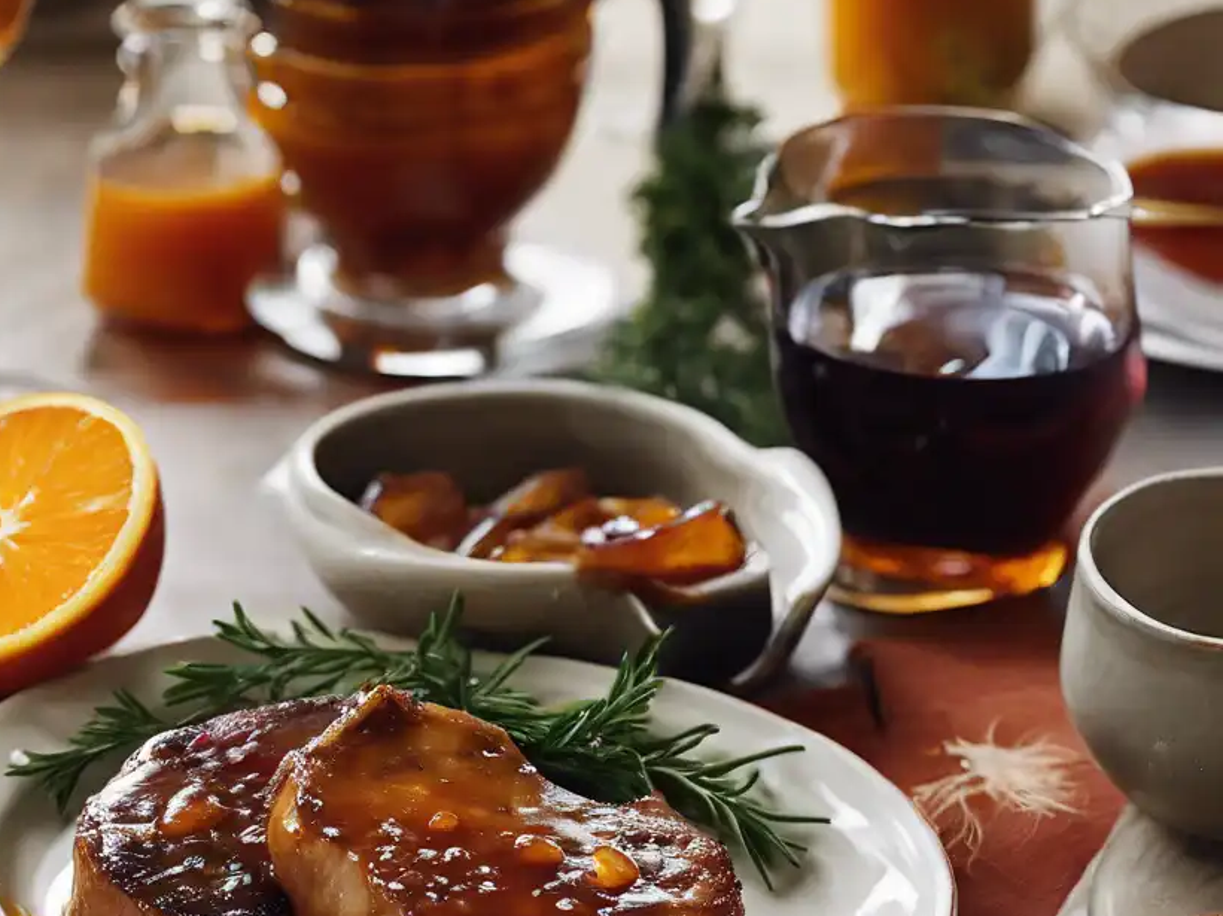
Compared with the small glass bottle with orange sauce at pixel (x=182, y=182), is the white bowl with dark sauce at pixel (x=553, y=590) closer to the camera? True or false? True.
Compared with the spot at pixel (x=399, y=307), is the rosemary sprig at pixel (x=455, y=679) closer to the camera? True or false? True.
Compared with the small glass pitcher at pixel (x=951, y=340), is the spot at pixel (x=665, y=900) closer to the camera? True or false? True.
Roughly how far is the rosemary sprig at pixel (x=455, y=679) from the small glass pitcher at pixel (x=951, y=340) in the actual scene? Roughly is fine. I'd say 19 cm.
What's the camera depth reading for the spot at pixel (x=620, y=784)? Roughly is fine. 87 cm from the camera.
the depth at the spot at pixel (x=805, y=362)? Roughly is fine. 99 cm.
